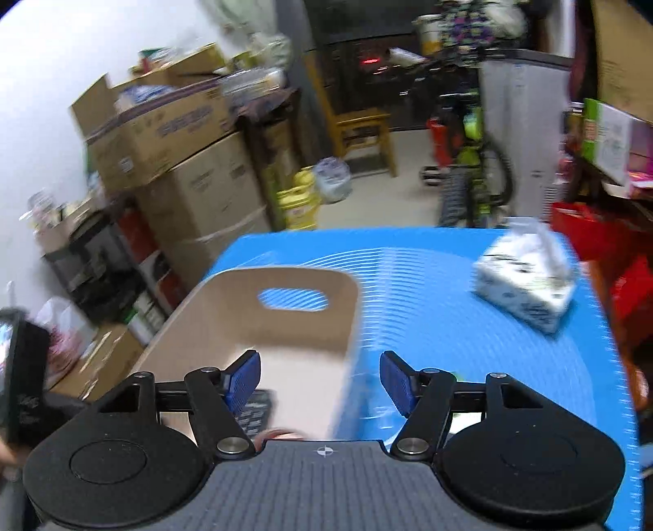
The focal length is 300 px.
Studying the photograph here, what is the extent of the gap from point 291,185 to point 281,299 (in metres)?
1.311

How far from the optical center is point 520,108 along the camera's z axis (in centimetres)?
93.1

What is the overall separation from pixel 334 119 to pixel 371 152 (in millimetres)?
771

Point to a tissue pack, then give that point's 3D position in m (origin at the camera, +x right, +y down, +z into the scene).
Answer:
(526, 281), at (0.248, -0.008, 0.317)

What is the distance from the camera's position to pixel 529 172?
1078mm

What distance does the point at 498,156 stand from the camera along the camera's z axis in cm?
108.9

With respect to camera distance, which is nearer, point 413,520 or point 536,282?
point 413,520

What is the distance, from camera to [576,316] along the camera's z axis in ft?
1.026

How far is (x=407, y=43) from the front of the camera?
82.77 inches

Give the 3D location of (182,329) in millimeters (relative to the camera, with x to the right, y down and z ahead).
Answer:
(-160, 47, 316)

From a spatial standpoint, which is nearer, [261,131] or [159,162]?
[159,162]

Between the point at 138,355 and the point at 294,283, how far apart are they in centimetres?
90.7

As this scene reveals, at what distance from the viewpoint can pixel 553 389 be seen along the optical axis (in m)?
0.256

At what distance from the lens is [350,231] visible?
58.8 centimetres

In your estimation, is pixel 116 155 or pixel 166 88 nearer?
pixel 116 155

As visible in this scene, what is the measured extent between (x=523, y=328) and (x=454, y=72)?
113.8cm

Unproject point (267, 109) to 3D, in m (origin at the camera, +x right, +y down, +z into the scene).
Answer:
(-0.246, -0.763, 1.137)

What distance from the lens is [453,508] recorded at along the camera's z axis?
3.9 cm
